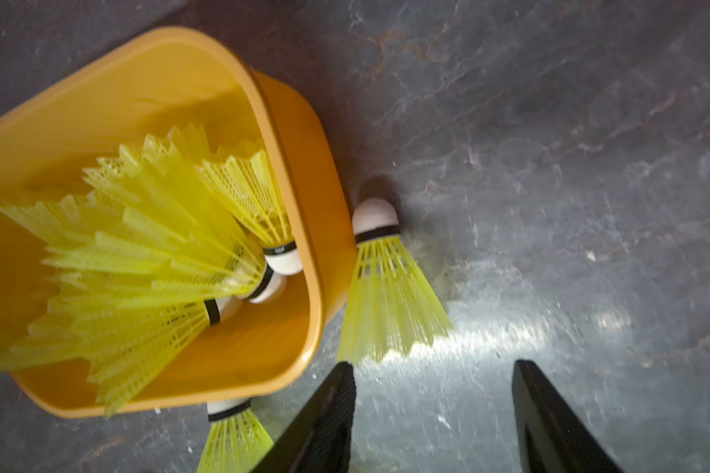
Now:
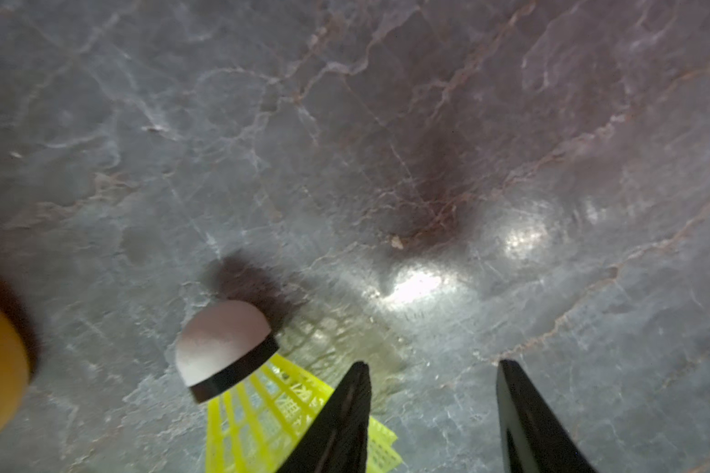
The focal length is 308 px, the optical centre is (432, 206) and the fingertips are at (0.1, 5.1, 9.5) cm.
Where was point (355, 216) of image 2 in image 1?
[569, 233]
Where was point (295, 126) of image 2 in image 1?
[549, 174]
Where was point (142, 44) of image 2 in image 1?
[482, 121]
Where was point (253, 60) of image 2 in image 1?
[537, 137]
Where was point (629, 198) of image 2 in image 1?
out of view
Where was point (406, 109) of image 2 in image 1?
[619, 175]
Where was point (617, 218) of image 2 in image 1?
out of view
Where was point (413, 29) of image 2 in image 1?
[635, 134]
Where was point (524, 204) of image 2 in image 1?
[687, 247]
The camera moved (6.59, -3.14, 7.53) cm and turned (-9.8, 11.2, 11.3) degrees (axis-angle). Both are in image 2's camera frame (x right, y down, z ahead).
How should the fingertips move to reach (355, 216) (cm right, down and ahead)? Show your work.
Match in image 1: (569, 233)
Lens distortion: small
Without the rotation = (569, 233) rotated by (9.8, -11.2, -11.3) degrees = (500, 160)
Shift in x = 500 - 355 = 145 px
Pixels from centre = 500 - 432 = 68 px
Depth = (focal length × move right - pixels from centre × move ahead) / shift = (308 × 6.59 - 68 × 7.53) / 145 = (2029.72 - 512.04) / 145 = 1517.68 / 145 = 10.5 cm
Right of the camera = (x - centre x) × depth / focal length = (355 - 432) × 10.5 / 308 = -2.6 cm
Down from the camera = (y - centre y) × depth / focal length = (216 - 206) × 10.5 / 308 = 0.3 cm
Offset = (right, down, depth) - fingertips = (-2.6, 0.3, 10.5) - (0.1, 5.1, 9.5) = (-2.7, -4.8, 1.0) cm
Between the fingers? no
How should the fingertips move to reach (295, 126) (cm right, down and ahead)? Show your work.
Match in image 1: (549, 174)
Lens distortion: small
Without the rotation = (549, 174) rotated by (9.8, -11.2, -11.3) degrees = (474, 106)
Shift in x = 474 - 295 = 179 px
Pixels from centre = 474 - 432 = 42 px
Depth = (focal length × move right - pixels from centre × move ahead) / shift = (308 × 6.59 - 42 × 7.53) / 179 = (2029.72 - 316.26) / 179 = 1713.46 / 179 = 9.6 cm
Right of the camera ≈ -4.2 cm
Down from the camera ≈ -2.3 cm
Offset = (right, down, depth) - fingertips = (-4.2, -2.3, 9.6) - (0.1, 5.1, 9.5) = (-4.3, -7.4, 0.1) cm
Between the fingers? no
